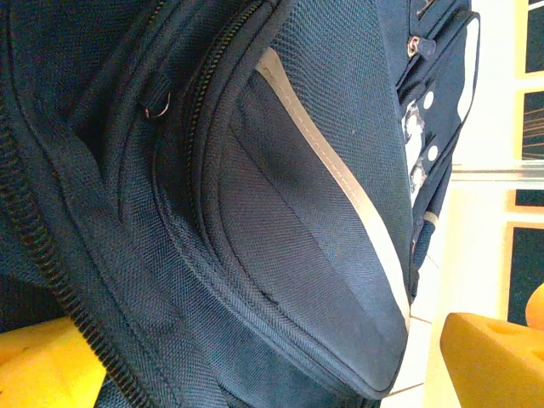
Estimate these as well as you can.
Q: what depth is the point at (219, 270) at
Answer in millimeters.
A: 98
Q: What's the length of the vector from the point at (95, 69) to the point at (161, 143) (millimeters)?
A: 24
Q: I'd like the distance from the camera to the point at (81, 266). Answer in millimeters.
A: 72
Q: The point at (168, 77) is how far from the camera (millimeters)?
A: 92
